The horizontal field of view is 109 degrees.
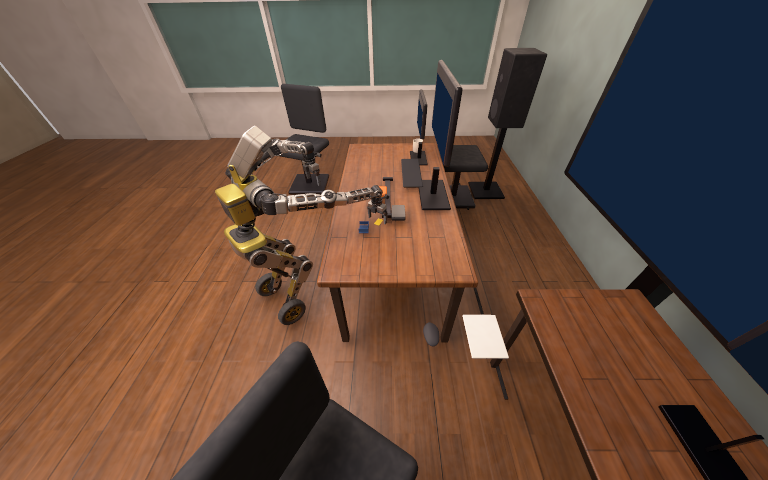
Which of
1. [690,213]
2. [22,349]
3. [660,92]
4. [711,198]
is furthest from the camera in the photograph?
[22,349]

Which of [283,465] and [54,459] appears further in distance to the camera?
[54,459]

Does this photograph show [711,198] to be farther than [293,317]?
No

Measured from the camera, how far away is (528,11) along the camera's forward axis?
11.338ft

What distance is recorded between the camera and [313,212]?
3.114m

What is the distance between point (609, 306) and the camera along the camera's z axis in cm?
129.4

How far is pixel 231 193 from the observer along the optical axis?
57.76 inches

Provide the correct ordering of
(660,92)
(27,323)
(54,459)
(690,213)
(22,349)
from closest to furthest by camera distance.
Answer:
(690,213)
(660,92)
(54,459)
(22,349)
(27,323)

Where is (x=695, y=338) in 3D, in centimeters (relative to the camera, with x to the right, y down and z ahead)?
(179.3, 56.7, 158.3)

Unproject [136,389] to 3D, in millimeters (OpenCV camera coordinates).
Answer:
(-1593, 963, 1771)

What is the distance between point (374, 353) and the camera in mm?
1922

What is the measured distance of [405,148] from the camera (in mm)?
2582

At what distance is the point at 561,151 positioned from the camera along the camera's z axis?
2804mm

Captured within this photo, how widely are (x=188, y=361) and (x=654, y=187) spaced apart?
2.877 metres

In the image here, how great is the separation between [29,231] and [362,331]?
3.812 metres

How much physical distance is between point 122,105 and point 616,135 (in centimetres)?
627.1

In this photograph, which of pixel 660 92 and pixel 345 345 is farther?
pixel 345 345

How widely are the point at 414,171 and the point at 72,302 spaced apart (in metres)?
3.007

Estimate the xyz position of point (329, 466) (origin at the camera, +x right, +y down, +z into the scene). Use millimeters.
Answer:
(-206, 856, 1039)

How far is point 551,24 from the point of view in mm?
2970

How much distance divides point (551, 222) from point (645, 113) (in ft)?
5.787

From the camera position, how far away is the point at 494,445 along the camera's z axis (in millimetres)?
1533

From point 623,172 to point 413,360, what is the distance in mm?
1635
